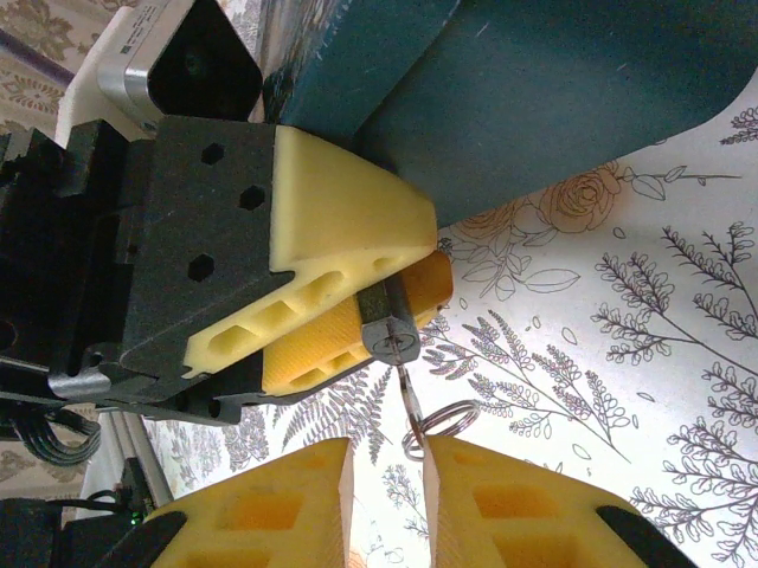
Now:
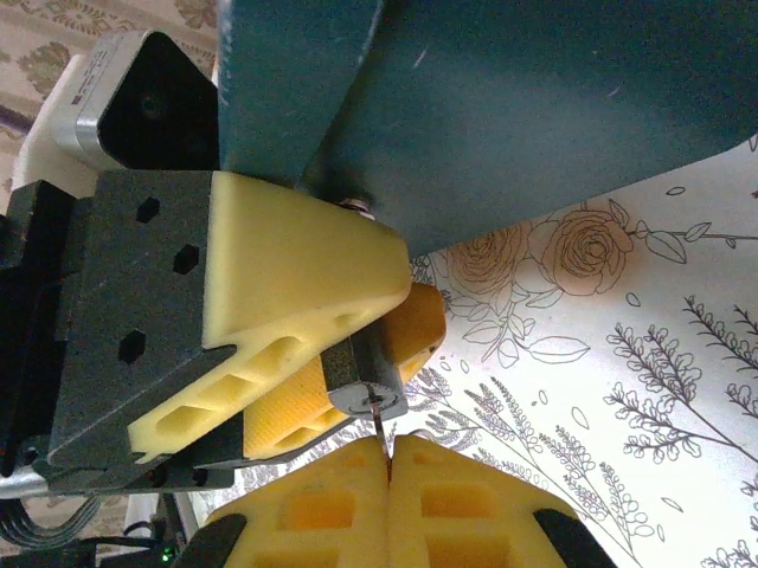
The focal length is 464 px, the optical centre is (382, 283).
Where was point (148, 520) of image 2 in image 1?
[112, 488]
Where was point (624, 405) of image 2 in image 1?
[608, 321]
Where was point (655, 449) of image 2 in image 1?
[633, 353]
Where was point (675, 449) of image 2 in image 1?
[650, 351]
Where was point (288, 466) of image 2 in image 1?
[275, 417]
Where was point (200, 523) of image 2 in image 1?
[172, 486]
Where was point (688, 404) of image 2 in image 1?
[662, 313]
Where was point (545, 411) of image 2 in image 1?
[538, 334]
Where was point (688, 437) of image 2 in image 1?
[661, 340]
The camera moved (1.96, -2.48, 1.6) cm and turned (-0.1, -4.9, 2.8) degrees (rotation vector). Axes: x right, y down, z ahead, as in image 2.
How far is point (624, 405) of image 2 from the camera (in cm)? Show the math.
Same point in image 1: (608, 321)
Lens distortion: small
With the camera's turn undone = (608, 321) rotated by (0.1, 4.9, -2.8) degrees = (661, 309)
Disparity in y = 309 - 405 = -96 px
Pixels from centre = 309 - 283 = 26 px
Depth = (focal length * move down - pixels from centre * move ahead) / disparity = (464 * (-2.48) - 26 * 1.6) / (-96) = (-1150.72 - 41.6) / (-96) = -1192.32 / (-96) = 12.4 cm
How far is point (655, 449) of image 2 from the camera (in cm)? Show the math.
Same point in image 1: (633, 353)
Lens distortion: small
With the camera's turn undone = (633, 353) rotated by (0.1, 4.9, -2.8) degrees = (690, 342)
Disparity in y = 342 - 449 = -107 px
Pixels from centre = 342 - 283 = 59 px
Depth = (focal length * move down - pixels from centre * move ahead) / disparity = (464 * (-2.48) - 59 * 1.6) / (-107) = (-1150.72 - 94.4) / (-107) = -1245.12 / (-107) = 11.6 cm
